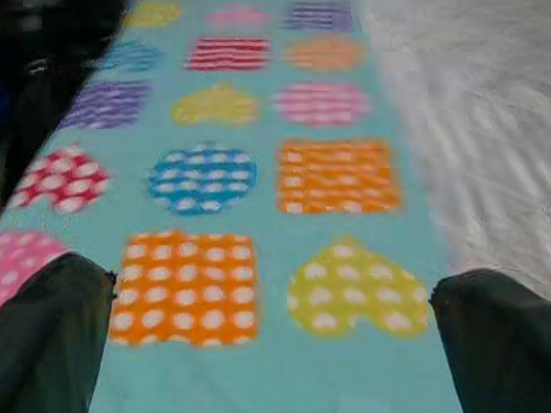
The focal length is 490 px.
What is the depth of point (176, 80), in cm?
77.1
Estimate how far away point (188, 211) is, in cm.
54.6
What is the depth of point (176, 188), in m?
0.577
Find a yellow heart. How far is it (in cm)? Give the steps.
Location: (349, 283)
Edges: (289, 286), (423, 286)
Span in pixels = 423 - 289 = 134 px
Actual span: about 12.3 cm
Depth = focal length * actual span / span in pixels = 490 * 12.3 / 134 = 45.0 cm
